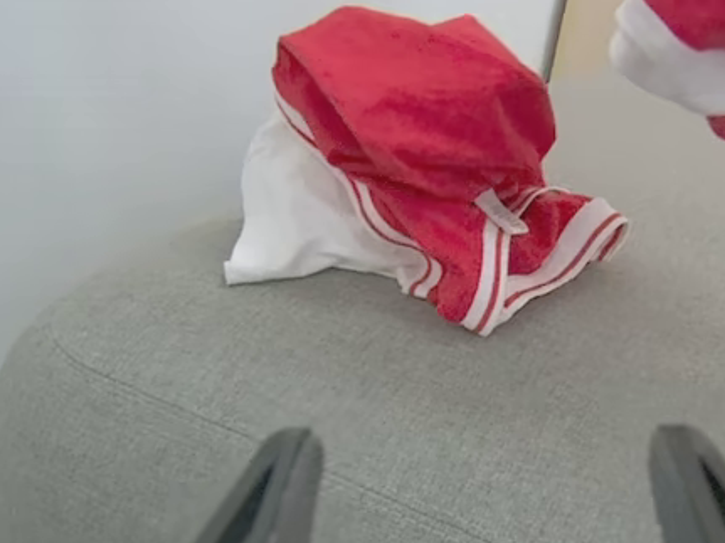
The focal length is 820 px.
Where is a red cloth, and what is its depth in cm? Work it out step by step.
Location: (416, 103)
Endpoints: (350, 7), (548, 291)
Size in the image = sqrt((548 - 350)^2 + (291 - 7)^2) = 346 px
Real size ≈ 17.3 cm
Distance from the camera = focal length * real size / size in the image = 820 * 17.3 / 346 = 41.0 cm
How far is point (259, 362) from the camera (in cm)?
38.6
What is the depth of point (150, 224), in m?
0.79
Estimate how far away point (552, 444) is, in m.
0.36
